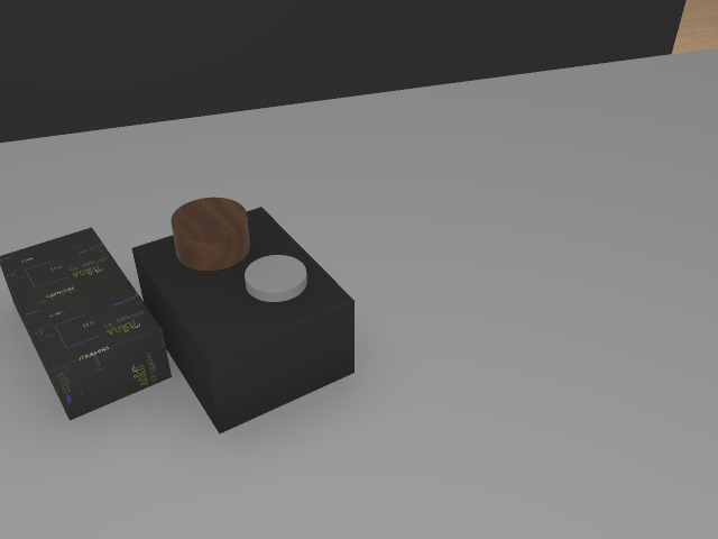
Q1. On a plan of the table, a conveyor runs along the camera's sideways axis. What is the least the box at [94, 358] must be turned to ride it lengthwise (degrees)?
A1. 56 deg

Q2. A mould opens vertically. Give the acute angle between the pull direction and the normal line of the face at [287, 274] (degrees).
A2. 0 deg

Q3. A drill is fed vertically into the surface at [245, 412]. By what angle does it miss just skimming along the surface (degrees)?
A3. 0 deg

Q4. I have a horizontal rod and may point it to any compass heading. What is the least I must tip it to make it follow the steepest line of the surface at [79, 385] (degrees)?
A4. 90 deg

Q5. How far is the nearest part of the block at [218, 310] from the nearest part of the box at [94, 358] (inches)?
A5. 0.2 in

